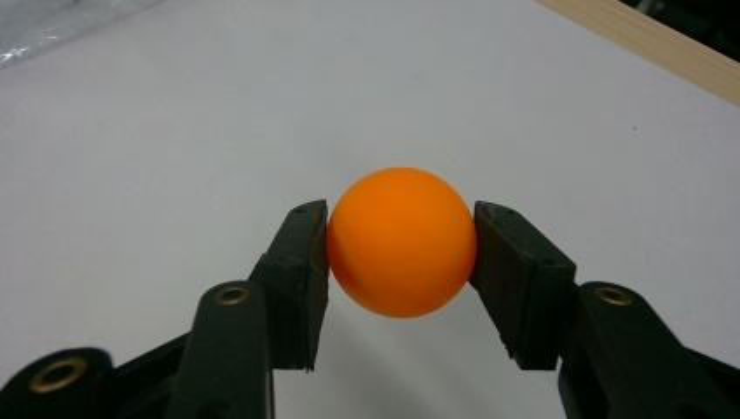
**Which of the two, the orange ball or the wooden strip, is further from the camera? Answer in a sentence.**
The wooden strip is the farther one.

**How far should the jaws open to grab the orange ball? (in centimeters) Tell me briefly.**
Roughly 3.5 cm.

